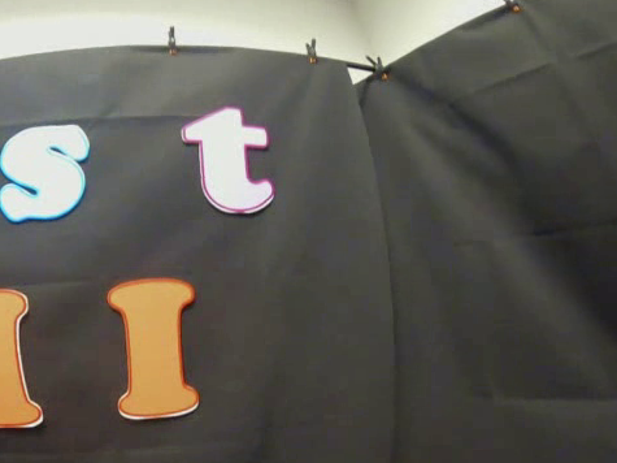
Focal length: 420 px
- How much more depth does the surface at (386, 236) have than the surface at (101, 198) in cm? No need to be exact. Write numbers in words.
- thirty-two centimetres
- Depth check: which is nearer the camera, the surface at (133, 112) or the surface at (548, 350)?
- the surface at (548, 350)
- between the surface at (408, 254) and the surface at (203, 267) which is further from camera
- the surface at (408, 254)
